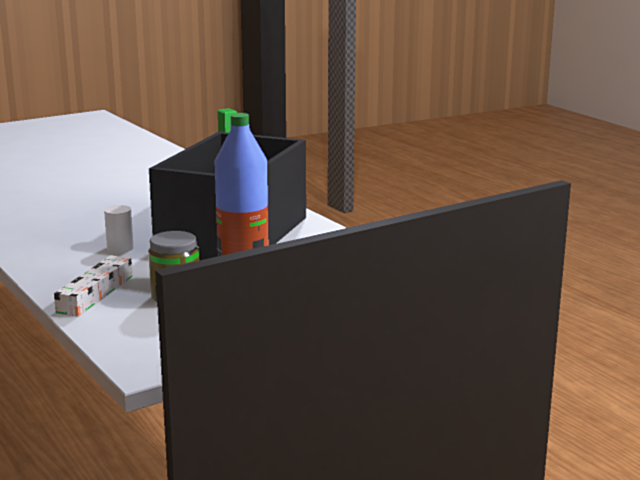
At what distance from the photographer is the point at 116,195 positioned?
7.536 feet

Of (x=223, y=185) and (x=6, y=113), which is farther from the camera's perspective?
(x=6, y=113)

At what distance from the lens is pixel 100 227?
2092 mm

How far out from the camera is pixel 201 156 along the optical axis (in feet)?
6.79

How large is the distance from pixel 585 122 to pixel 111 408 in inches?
152.39

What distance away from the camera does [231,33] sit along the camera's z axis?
16.826ft

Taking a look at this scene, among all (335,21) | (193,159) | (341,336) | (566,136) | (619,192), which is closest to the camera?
(341,336)

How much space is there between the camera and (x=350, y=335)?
139.7 cm

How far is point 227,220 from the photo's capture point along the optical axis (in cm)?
170.8

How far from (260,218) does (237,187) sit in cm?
7.1

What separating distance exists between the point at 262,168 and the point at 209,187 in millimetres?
199

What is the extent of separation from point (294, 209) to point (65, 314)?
57.2cm

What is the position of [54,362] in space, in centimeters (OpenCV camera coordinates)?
(-77.8, 35.9, 297.2)

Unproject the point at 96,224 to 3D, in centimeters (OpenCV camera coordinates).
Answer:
(-46.5, -3.2, 211.0)

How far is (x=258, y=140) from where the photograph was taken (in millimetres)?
2118

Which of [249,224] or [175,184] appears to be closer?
[249,224]

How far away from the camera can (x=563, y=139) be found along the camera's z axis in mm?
5426
